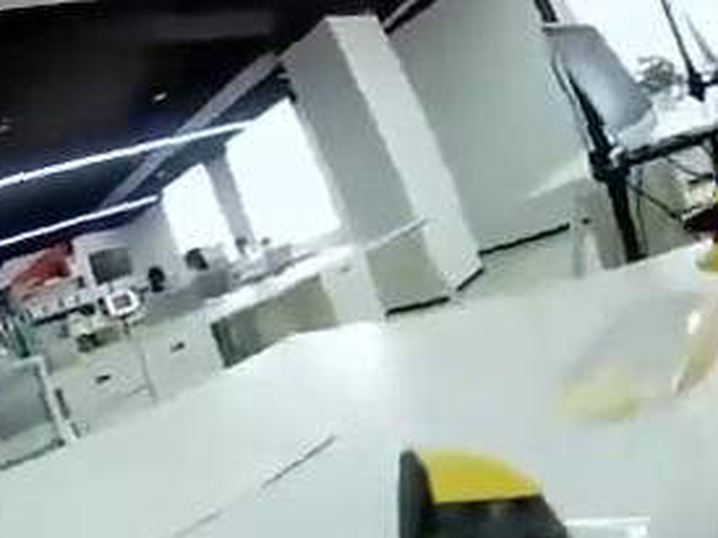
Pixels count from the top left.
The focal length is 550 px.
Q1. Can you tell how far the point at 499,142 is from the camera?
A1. 509.4 cm

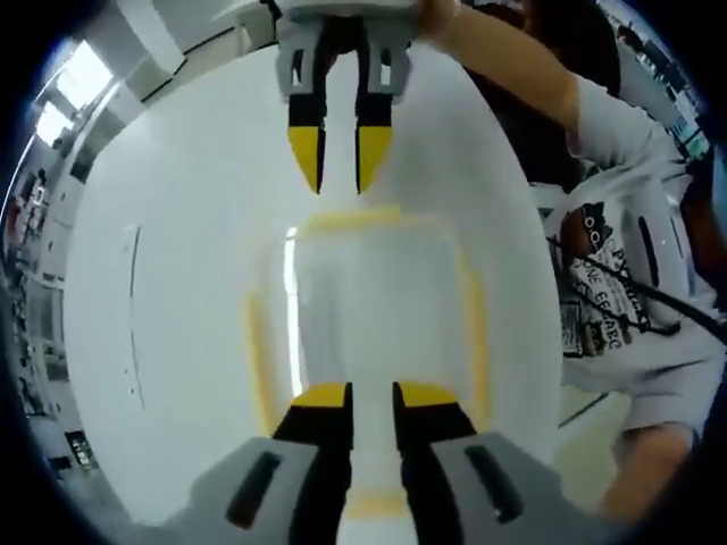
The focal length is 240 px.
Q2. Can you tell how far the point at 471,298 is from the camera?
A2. 21.3 cm

